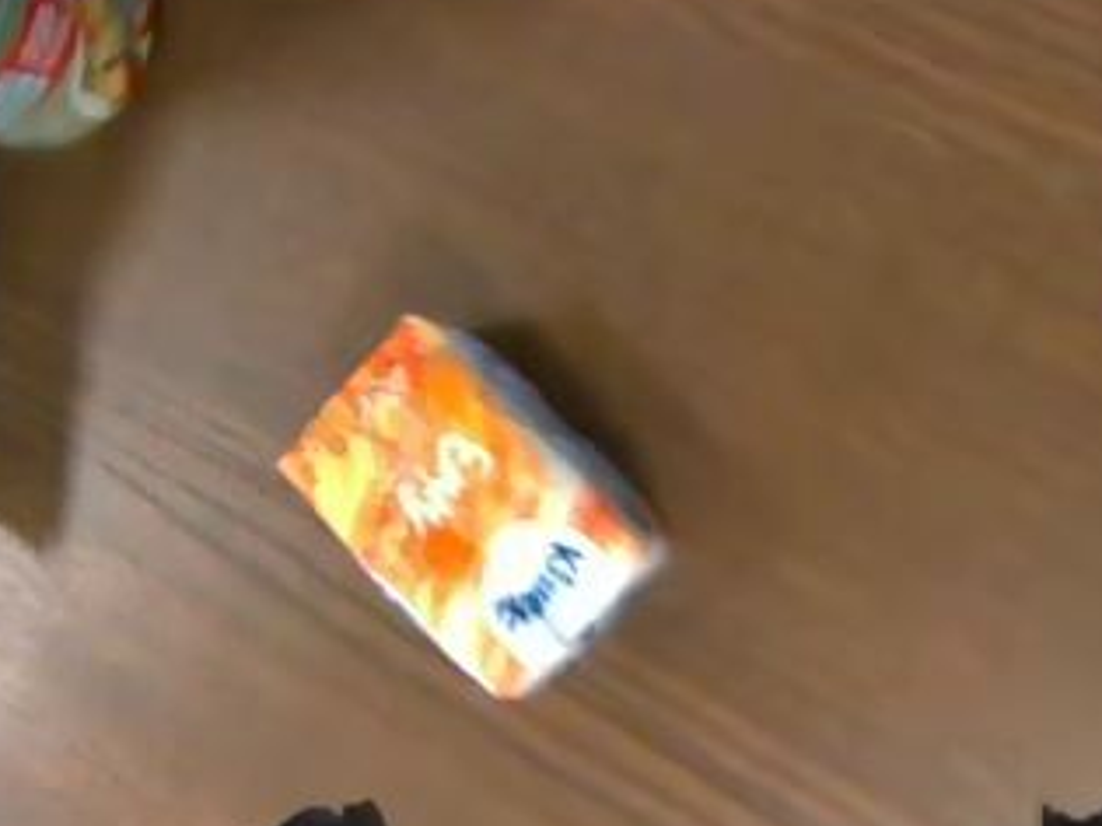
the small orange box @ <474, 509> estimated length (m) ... 0.078
